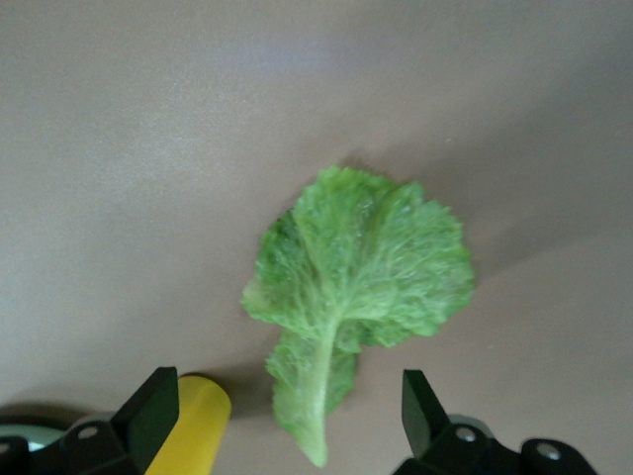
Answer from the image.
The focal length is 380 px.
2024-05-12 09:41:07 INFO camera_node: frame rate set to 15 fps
[request] Along the approach direction, how far is the ruffled green lettuce leaf at x=361, y=268 past the fingertips? Roughly is fine.
[reply] 39 mm
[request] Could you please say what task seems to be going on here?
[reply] Possibly picking up a leaf
[request] The spot at x=197, y=427: how far in front of the fingers, along the direction the hand points? Roughly is fine.
[reply] 57 mm
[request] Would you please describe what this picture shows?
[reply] A ruffled green leaf lies on a plain greyish surface, with black gripper jaws and part of a yellow object at the bottom edge.
[request] How much up or down, in tool terms, separates the jaws' aim from the spot at x=197, y=427? Roughly is fine.
[reply] 59 mm down
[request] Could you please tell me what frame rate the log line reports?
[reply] The log line reports a frame rate of 15 fps.
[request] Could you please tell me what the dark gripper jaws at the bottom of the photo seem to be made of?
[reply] They seem to be made of black plastic or metal.
